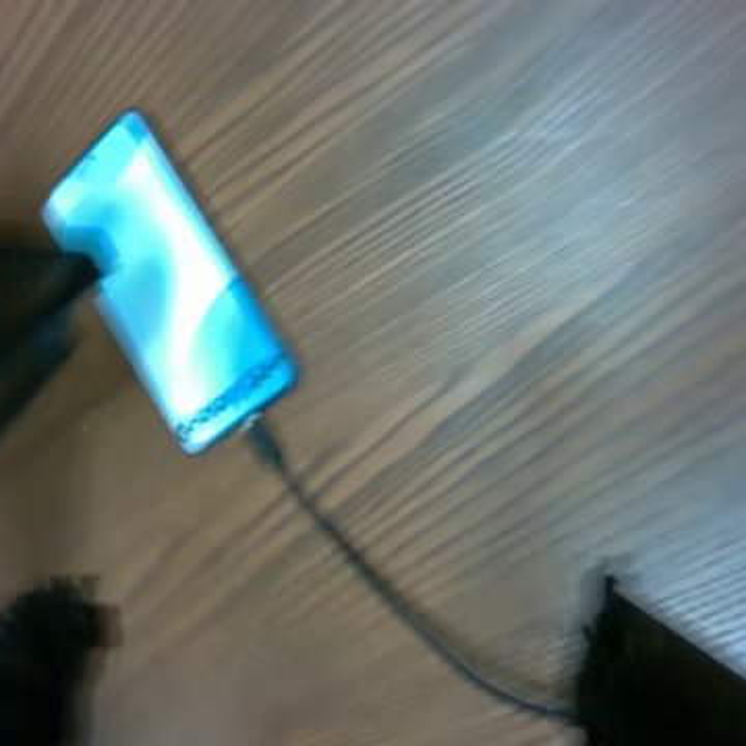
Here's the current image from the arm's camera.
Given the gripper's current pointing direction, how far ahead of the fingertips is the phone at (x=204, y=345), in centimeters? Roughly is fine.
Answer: 23cm
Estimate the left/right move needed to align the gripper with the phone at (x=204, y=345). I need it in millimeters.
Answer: left: 69mm
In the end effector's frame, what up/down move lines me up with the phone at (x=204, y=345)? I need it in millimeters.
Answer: down: 54mm
